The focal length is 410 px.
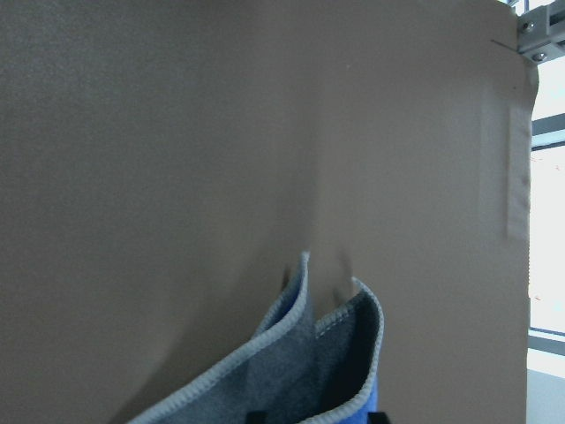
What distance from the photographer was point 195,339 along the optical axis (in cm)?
18.9

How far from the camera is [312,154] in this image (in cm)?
22.8

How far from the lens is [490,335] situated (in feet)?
0.98

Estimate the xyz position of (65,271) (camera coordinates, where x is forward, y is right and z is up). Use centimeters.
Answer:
(16.4, -8.8, -2.5)

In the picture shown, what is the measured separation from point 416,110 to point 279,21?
0.359 feet

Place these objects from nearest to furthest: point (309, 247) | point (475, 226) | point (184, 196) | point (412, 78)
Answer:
point (184, 196) < point (309, 247) < point (412, 78) < point (475, 226)

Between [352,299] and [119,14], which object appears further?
[352,299]

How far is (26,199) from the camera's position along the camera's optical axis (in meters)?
0.16

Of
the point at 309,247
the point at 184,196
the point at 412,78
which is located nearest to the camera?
the point at 184,196

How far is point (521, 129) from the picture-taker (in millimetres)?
333

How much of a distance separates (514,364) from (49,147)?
1.111 feet

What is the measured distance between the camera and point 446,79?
289 millimetres

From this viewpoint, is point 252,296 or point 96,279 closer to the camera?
point 96,279

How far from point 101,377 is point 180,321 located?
0.125 feet

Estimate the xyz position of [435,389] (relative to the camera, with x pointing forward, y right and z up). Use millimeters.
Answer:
(266, 99, -116)

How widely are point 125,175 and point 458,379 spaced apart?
0.25 m

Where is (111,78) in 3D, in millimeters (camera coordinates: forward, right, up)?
(177, -75, 58)

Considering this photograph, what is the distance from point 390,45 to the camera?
0.865ft

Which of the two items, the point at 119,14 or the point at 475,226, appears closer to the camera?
the point at 119,14

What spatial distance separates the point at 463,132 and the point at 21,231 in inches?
10.92

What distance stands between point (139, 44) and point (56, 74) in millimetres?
38

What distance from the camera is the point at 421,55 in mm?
278

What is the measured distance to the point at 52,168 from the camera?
0.538ft
